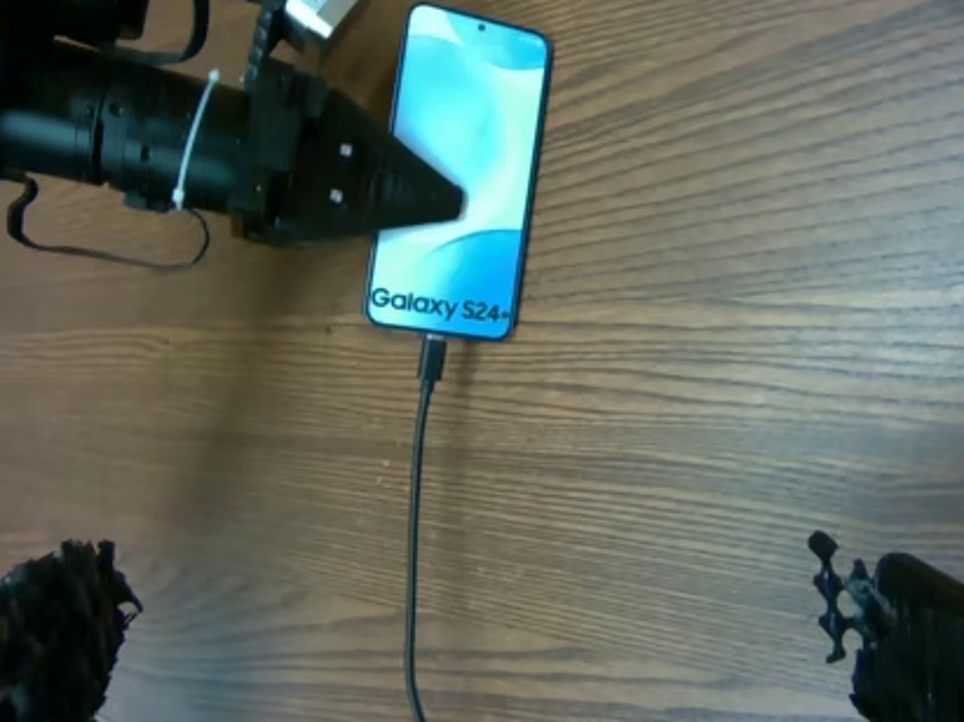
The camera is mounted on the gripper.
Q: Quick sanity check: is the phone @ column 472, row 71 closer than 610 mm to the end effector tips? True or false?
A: True
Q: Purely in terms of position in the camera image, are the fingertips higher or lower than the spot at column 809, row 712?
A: Higher
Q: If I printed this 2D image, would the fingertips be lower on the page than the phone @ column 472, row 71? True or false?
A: True
